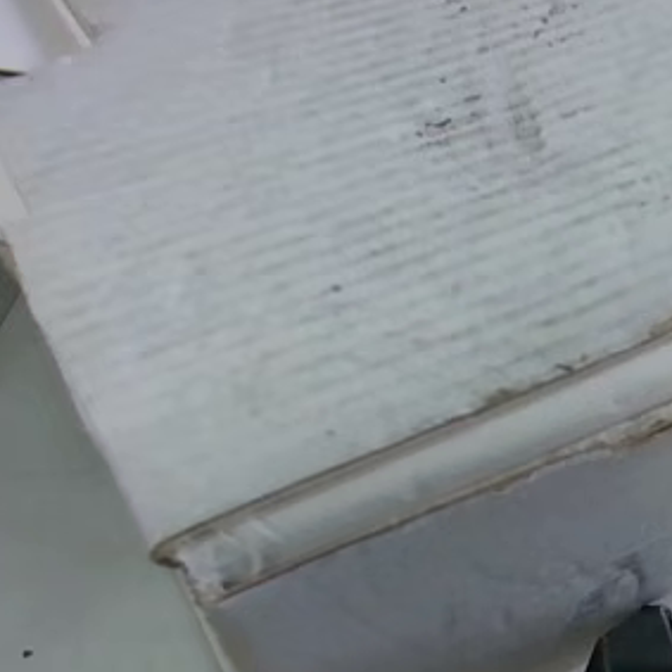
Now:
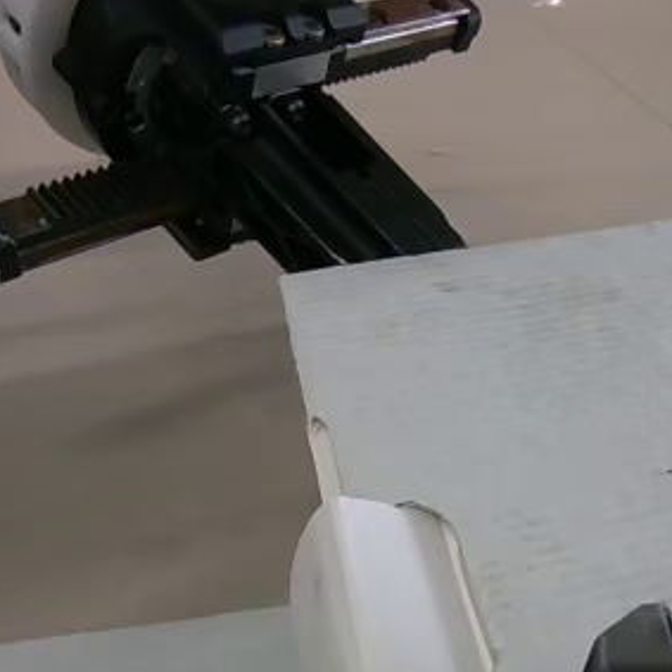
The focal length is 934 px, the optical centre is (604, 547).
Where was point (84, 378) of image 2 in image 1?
out of view
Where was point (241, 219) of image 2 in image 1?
out of view
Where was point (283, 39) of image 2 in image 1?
out of view
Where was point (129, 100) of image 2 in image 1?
out of view
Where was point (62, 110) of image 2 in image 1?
out of view
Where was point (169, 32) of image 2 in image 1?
out of view
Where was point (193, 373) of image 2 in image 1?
out of view
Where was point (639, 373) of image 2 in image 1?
out of view
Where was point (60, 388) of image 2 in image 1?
out of view
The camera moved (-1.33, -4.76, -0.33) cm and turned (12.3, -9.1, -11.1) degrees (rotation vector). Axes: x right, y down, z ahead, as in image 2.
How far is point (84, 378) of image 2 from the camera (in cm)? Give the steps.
Match in image 1: out of view, so can't triangulate
Estimated depth: about 24.9 cm
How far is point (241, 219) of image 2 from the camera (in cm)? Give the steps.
Match in image 1: out of view, so can't triangulate
Estimated depth: about 20.1 cm
